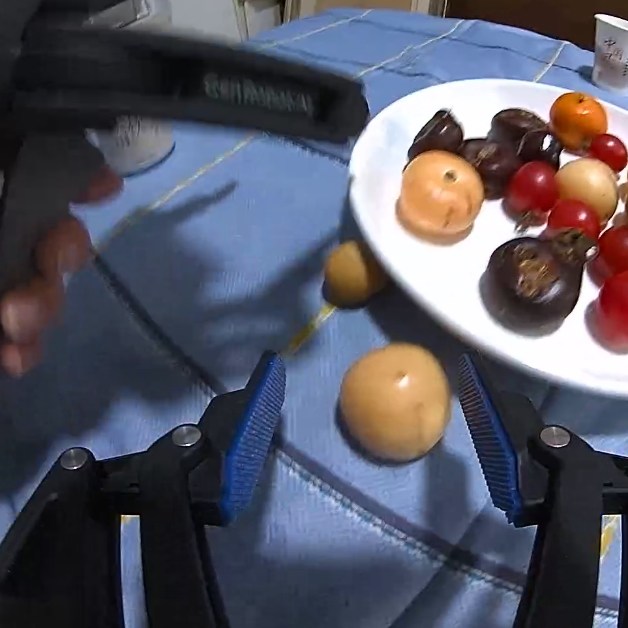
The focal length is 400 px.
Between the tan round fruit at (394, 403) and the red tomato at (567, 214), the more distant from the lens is the red tomato.
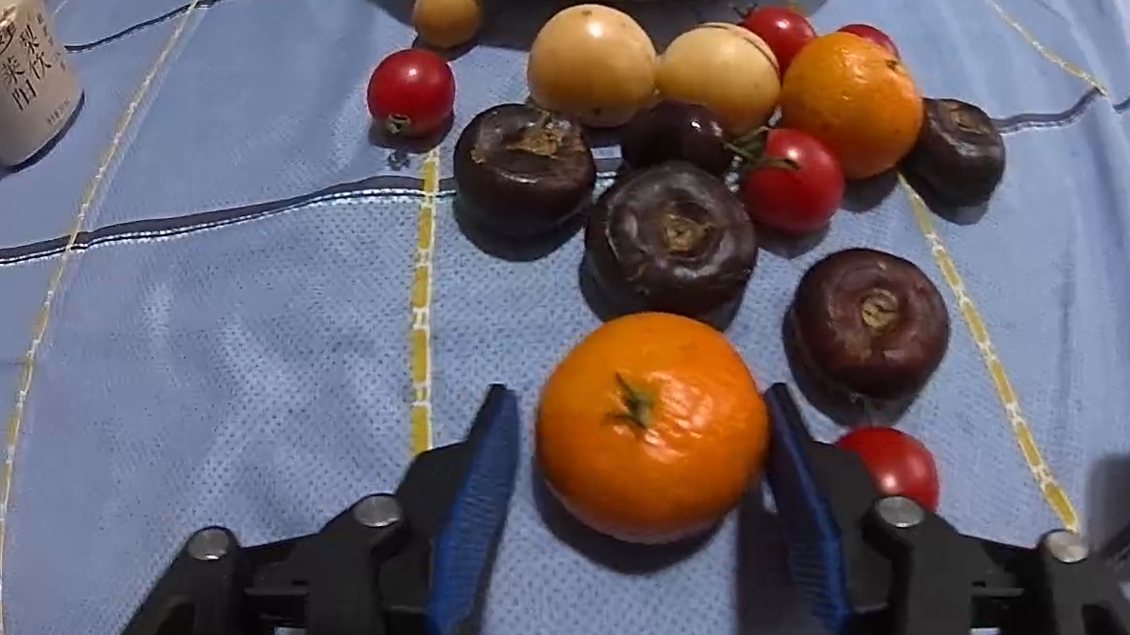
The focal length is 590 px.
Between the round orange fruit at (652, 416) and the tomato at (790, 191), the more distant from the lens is the tomato.
